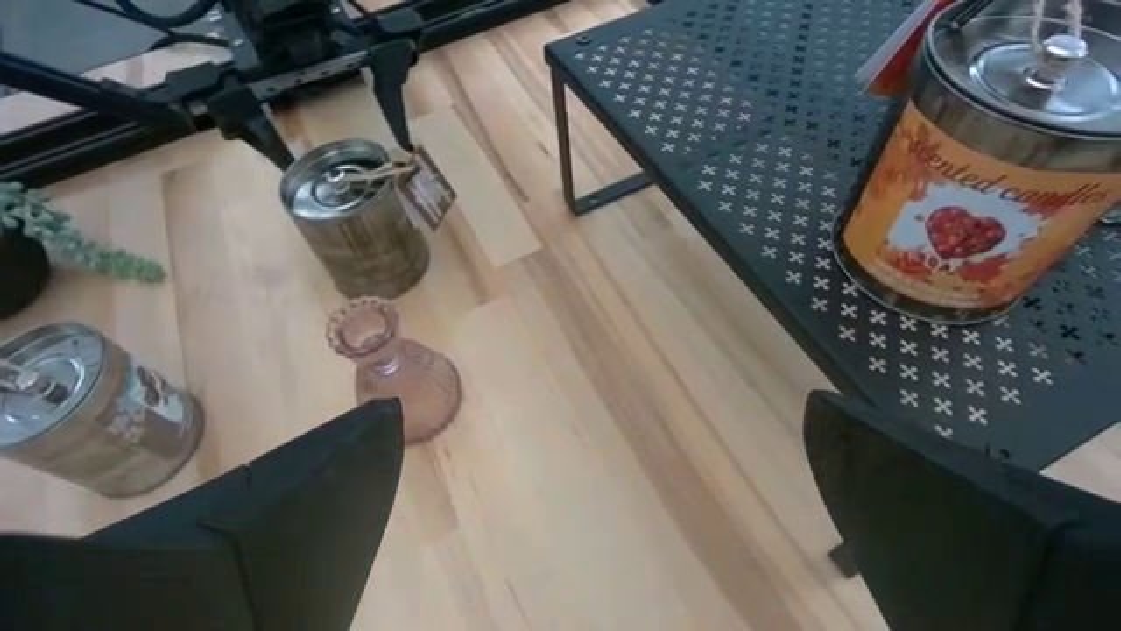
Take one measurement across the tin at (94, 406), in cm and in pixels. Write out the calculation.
True size ≈ 7.9 cm
Opposite edges: (67, 479), (117, 346)
Apparent size = √((117 − 67)² + (479 − 346)²) = 142 px
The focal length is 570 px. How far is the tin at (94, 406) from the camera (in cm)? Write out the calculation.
Distance = focal length × true size / apparent size = 570 × 7.9 / 142 = 31.7 cm
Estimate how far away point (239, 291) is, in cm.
44.1
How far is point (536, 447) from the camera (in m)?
0.35
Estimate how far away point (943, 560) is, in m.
0.07
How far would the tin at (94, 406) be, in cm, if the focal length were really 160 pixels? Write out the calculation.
Distance = focal length × true size / apparent size = 160 × 7.9 / 142 = 8.9 cm
